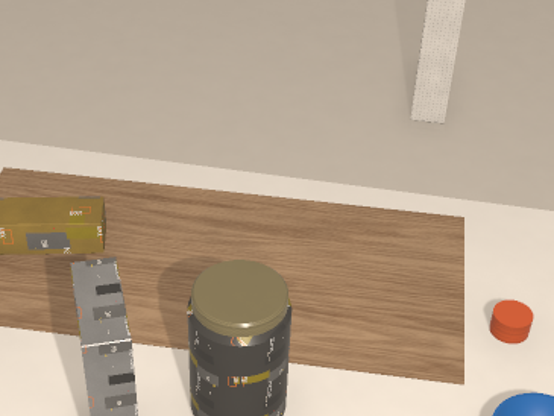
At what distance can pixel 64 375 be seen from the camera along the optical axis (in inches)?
36.28

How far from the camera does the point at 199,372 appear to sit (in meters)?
0.833

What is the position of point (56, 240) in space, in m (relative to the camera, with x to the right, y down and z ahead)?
(-0.224, 0.033, 1.038)

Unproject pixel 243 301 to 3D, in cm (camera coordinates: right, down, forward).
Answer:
(-2.6, 7.3, 80.4)

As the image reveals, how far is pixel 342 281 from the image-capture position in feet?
3.387

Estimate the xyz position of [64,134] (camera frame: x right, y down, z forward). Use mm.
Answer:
(-539, -187, 2604)

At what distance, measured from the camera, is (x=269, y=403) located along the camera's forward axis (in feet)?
2.788

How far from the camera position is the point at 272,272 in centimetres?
83.2

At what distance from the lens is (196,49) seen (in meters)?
2.949

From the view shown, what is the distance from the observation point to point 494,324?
0.975m

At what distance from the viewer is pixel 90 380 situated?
0.744 meters

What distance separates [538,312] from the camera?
1.009m
